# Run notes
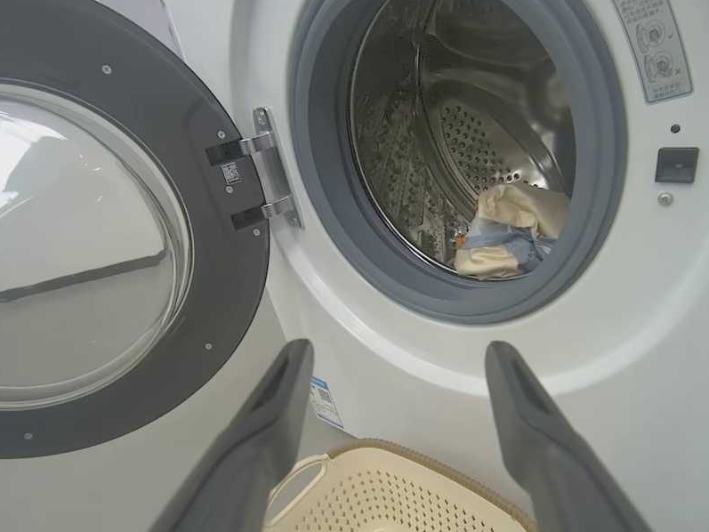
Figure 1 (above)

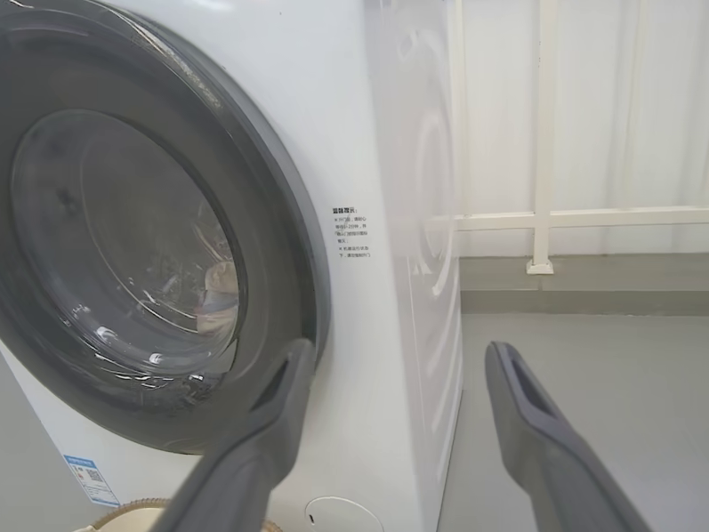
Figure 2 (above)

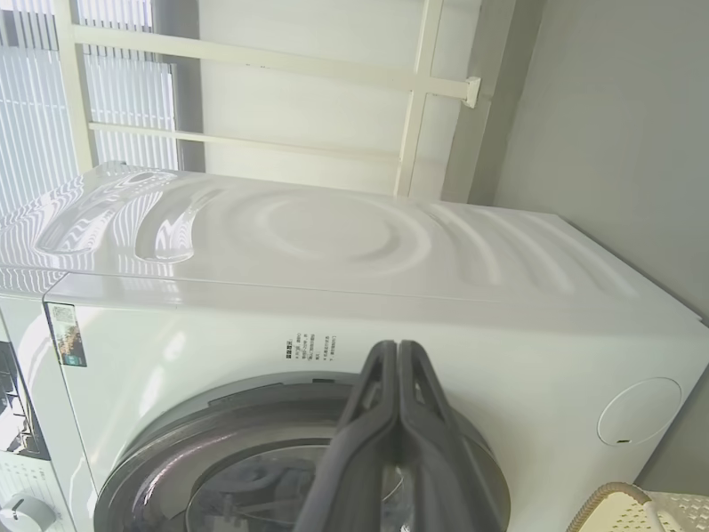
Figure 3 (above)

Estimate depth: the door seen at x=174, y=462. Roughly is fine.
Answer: ~41 cm
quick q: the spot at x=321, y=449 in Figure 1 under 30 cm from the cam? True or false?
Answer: false
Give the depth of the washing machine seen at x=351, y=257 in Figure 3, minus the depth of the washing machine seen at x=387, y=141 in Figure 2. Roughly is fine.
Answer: 13 cm
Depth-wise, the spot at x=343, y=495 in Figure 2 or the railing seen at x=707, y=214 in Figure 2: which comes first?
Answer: the spot at x=343, y=495 in Figure 2
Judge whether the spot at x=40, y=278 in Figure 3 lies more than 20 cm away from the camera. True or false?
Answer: true
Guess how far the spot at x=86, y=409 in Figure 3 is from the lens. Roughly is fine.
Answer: ~39 cm
